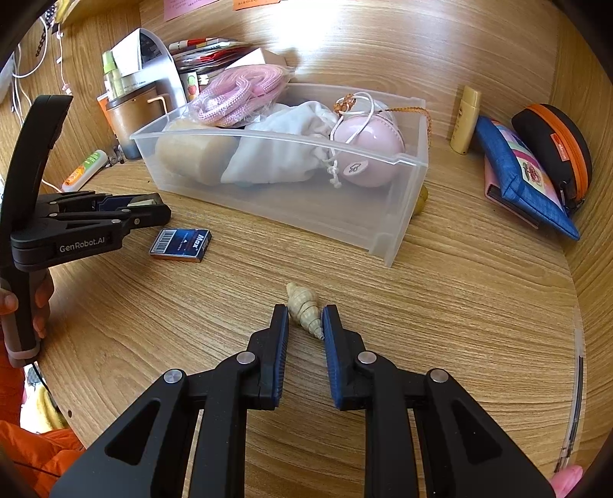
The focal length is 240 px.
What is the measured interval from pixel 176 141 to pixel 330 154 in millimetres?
126

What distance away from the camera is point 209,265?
0.515 ft

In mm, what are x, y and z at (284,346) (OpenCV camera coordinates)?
(-7, 37, 89)

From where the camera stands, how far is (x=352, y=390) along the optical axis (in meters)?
0.066

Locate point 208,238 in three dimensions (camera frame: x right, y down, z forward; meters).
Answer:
(-0.071, -0.012, 0.169)

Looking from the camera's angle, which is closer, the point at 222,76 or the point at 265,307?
the point at 265,307

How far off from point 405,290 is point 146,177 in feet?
1.043

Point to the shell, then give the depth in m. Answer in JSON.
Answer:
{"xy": [305, 308], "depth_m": 0.123}

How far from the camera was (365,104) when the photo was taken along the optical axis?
0.514 ft

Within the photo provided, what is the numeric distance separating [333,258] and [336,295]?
0.029m

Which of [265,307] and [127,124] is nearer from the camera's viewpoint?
[265,307]

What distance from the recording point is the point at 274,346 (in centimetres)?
8.5

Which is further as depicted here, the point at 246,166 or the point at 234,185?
the point at 234,185

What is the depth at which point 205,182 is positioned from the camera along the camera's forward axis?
179 mm

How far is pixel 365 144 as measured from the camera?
0.154m

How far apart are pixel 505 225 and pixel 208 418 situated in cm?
27.3

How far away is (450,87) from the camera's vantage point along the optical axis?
9.05 inches

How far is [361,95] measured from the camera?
0.157 metres
